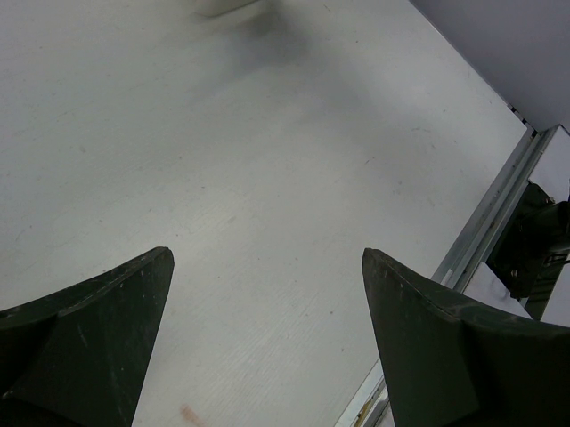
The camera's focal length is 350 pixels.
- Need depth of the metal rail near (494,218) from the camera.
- It's 19.6 inches away.
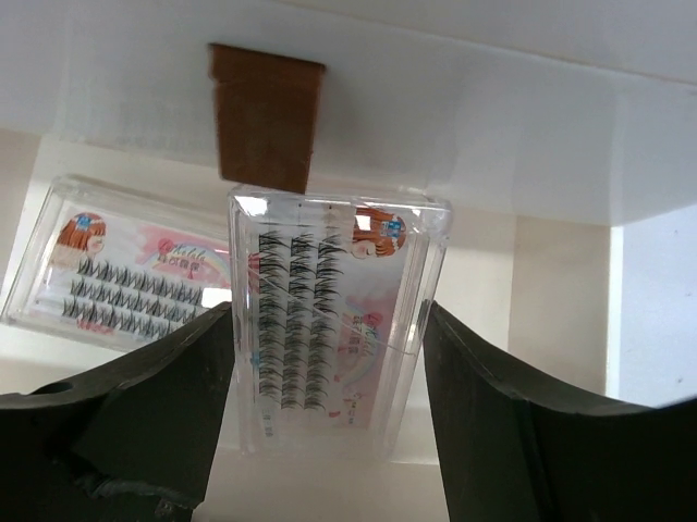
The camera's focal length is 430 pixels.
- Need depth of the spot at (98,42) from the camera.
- It's 2.9 inches away.
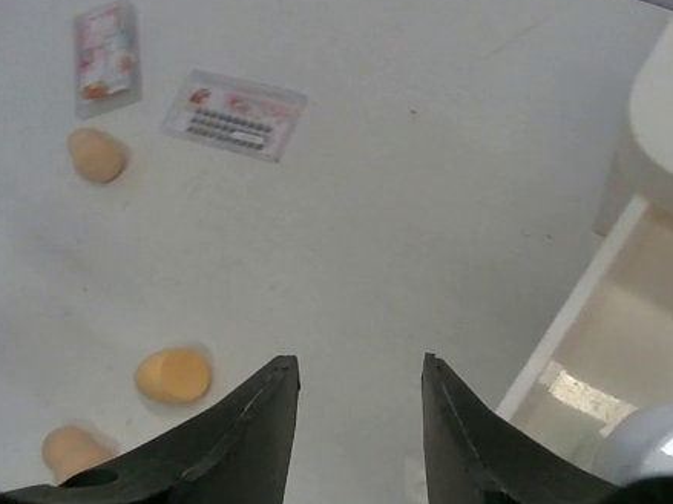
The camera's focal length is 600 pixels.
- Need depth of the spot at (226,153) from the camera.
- It's 21.0 inches away.
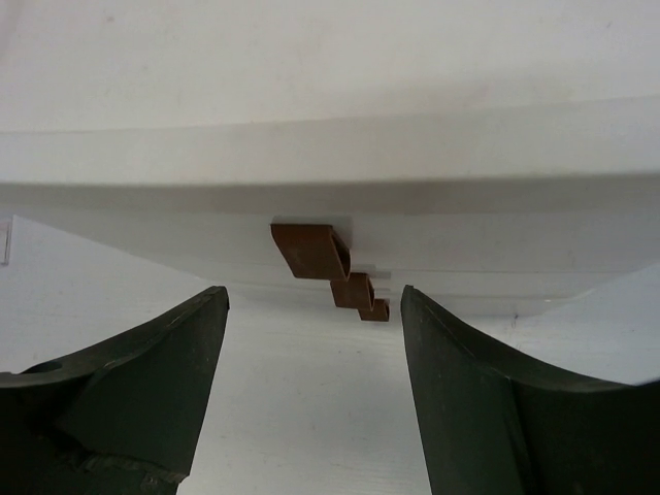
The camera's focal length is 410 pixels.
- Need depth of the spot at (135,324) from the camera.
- It's 14.9 inches away.
